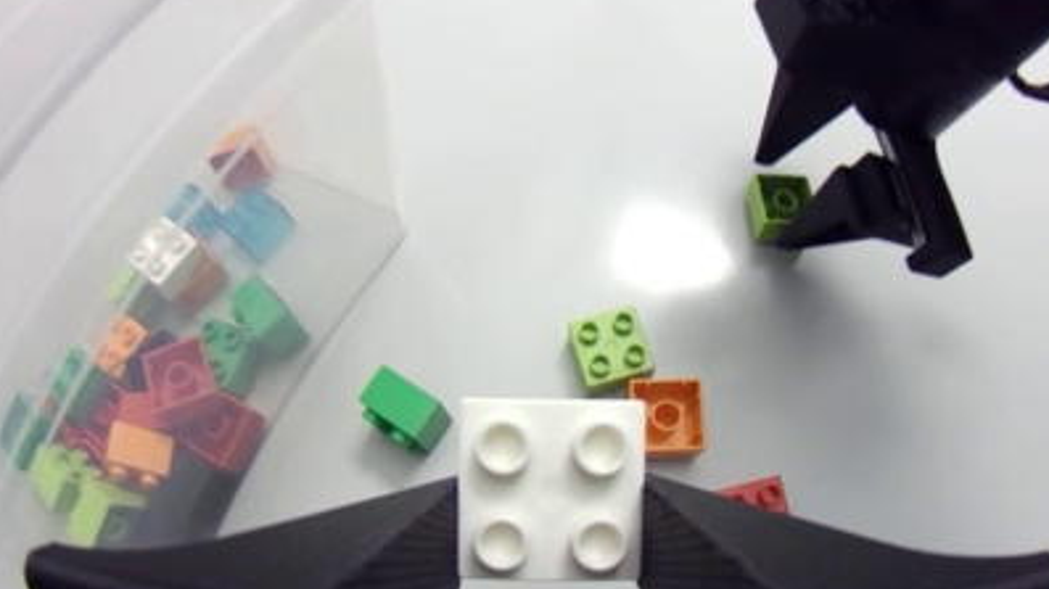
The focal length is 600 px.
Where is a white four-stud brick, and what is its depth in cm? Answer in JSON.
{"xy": [553, 474], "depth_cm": 10.1}
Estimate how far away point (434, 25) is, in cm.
38.1
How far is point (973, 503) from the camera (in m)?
0.243
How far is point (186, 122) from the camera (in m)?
0.125
